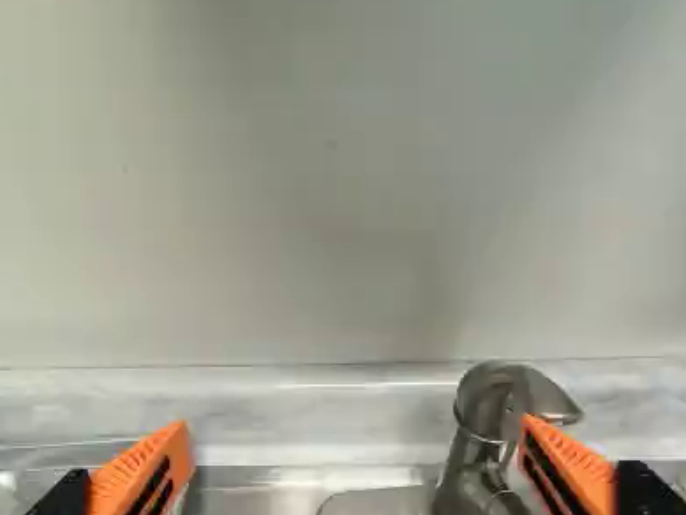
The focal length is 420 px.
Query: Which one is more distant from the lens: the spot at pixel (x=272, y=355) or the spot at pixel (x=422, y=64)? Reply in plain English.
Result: The spot at pixel (x=272, y=355), it's more distant.
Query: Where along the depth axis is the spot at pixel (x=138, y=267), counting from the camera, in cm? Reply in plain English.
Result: 33.8 cm, roughly.
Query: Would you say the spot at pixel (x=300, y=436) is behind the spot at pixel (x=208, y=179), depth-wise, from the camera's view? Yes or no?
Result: Yes.
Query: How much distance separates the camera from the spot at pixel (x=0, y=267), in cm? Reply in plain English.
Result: Roughly 34.0 cm.
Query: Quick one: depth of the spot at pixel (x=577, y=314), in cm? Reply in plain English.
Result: About 35.6 cm from the camera.
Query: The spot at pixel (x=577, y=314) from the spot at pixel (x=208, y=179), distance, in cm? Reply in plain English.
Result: Best guess: 31.5 cm.
